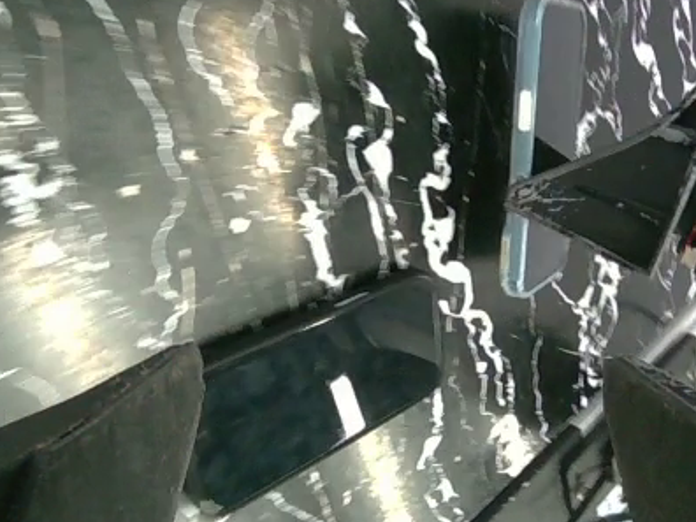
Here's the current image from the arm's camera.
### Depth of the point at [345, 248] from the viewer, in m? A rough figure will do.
The camera is 0.33 metres from the point at [345, 248].

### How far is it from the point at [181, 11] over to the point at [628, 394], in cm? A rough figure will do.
Close to 21 centimetres.

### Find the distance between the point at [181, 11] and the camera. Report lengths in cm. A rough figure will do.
I'd say 26 centimetres.

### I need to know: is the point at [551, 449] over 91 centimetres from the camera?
no

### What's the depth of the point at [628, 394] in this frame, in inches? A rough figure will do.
It's about 5 inches away.

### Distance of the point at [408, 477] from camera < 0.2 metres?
no

